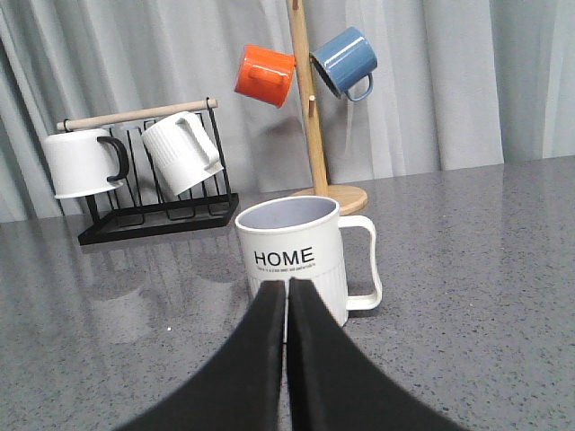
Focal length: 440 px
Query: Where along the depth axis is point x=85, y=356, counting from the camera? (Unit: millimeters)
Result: 369
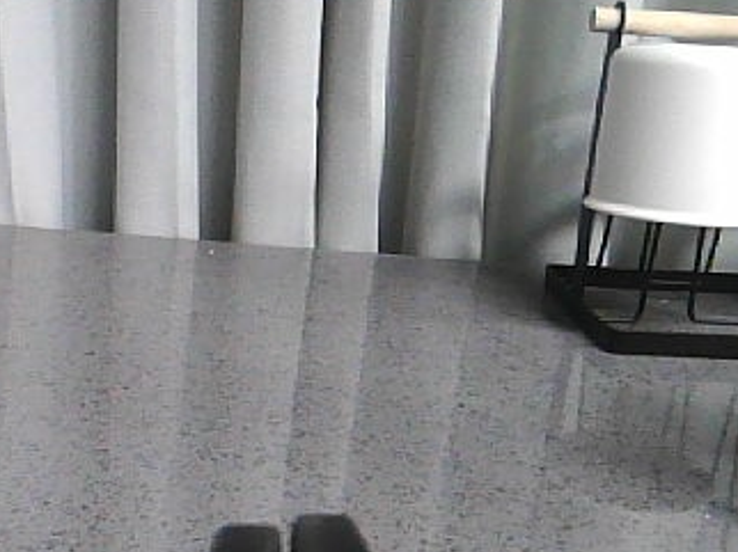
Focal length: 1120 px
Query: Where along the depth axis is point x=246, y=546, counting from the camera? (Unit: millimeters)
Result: 108
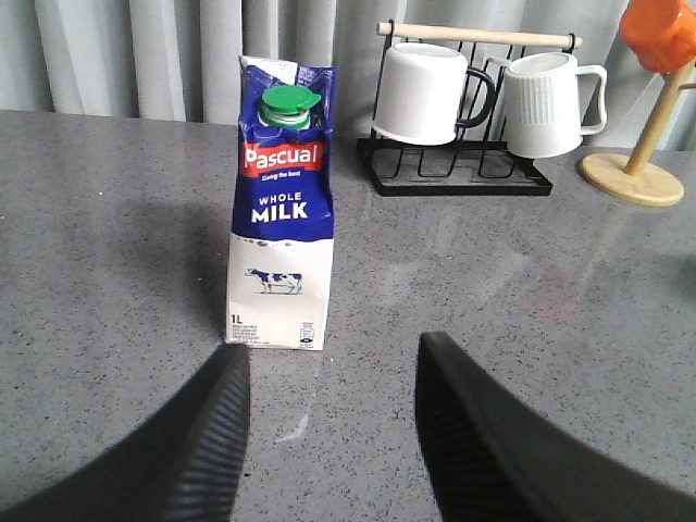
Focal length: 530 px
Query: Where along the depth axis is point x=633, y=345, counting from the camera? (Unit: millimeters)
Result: 462
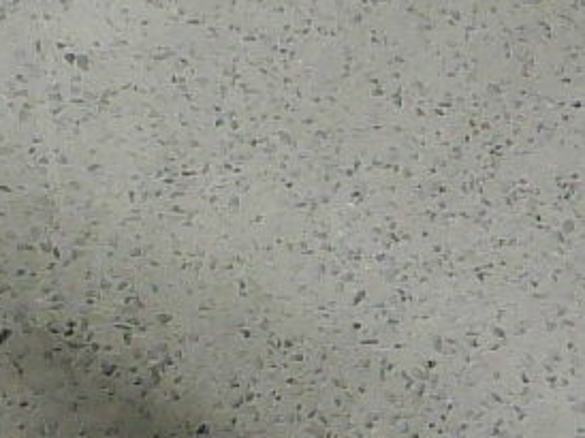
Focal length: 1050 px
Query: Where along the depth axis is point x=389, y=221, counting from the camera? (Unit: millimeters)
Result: 256
